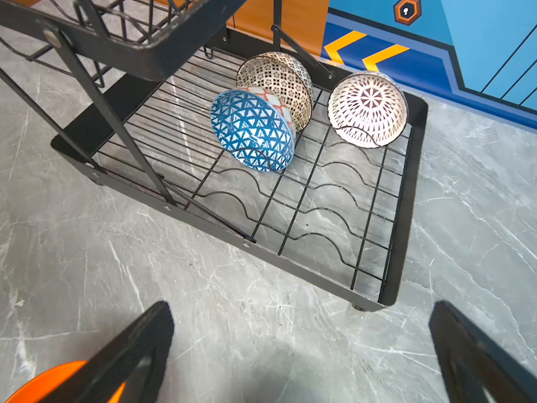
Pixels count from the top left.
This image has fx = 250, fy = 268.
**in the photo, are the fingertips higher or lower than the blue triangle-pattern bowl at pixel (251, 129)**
lower

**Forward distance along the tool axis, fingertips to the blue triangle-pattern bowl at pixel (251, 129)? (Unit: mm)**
238 millimetres

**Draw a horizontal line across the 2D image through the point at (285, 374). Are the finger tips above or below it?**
above

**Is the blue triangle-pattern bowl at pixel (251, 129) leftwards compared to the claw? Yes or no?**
yes

